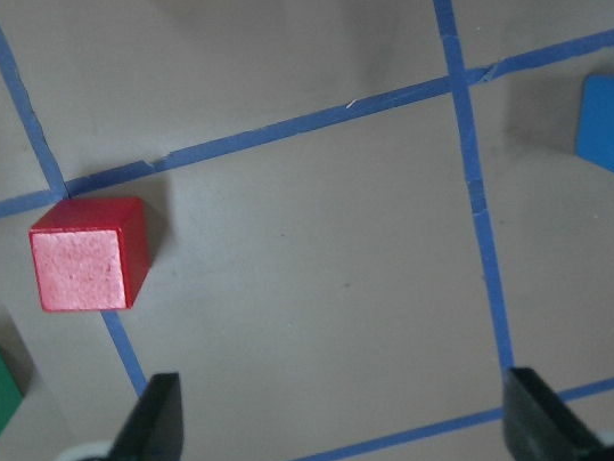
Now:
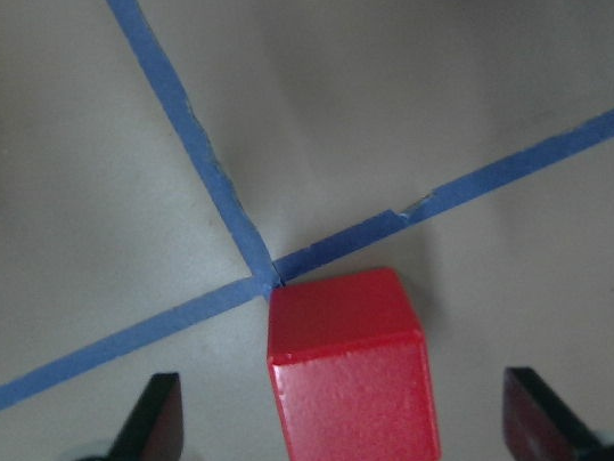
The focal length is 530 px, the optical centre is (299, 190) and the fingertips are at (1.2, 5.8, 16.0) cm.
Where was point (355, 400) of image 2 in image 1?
[80, 262]
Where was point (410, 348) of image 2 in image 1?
[115, 234]
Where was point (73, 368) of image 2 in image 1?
out of view
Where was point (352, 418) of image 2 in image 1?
[77, 273]
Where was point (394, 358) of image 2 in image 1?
[105, 239]
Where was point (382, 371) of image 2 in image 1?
[97, 246]
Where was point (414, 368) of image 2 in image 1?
[116, 247]
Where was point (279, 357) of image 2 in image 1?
[37, 230]
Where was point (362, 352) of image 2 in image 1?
[87, 233]
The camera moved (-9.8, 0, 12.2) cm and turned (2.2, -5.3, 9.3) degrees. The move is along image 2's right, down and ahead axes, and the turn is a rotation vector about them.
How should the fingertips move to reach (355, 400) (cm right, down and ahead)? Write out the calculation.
Same point in image 1: (80, 262)
Lens distortion: small
With the camera's turn undone = (80, 262) rotated by (-2.2, 5.3, -9.3) degrees = (149, 310)
Shift in x = 149 - 355 = -206 px
Pixels from centre = 149 - 299 = -150 px
Depth = (focal length * move right - pixels from centre * move ahead) / shift = (530 * (-9.8) - (-150) * 12.2) / (-206) = (-5194 - (-1830)) / (-206) = -3364 / (-206) = 16.3 cm
Right of the camera = (x - centre x) * depth / focal length = (355 - 299) * 16.3 / 530 = 1.7 cm
Down from the camera = (y - centre y) * depth / focal length = (400 - 190) * 16.3 / 530 = 6.5 cm
From the fingertips = (right, down, depth) - fingertips = (1.7, 6.5, 16.3) - (1.2, 5.8, 16.0) = (0.5, 0.7, 0.3) cm
Is that point where the fingertips would close? yes
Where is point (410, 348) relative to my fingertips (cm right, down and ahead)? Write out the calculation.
Same point in image 1: (115, 234)
Lens distortion: small
With the camera's turn undone = (115, 234) rotated by (-2.2, 5.3, -9.3) degrees = (178, 278)
Shift in x = 178 - 410 = -232 px
Pixels from centre = 178 - 299 = -121 px
Depth = (focal length * move right - pixels from centre * move ahead) / shift = (530 * (-9.8) - (-121) * 12.2) / (-232) = (-5194 - (-1476.2)) / (-232) = -3717.8 / (-232) = 16.0 cm
Right of the camera = (x - centre x) * depth / focal length = (410 - 299) * 16.0 / 530 = 3.4 cm
Down from the camera = (y - centre y) * depth / focal length = (348 - 190) * 16.0 / 530 = 4.8 cm
From the fingertips = (right, down, depth) - fingertips = (3.4, 4.8, 16.0) - (1.2, 5.8, 16.0) = (2.2, -1.0, 0.0) cm
Is that point where the fingertips would close? maybe
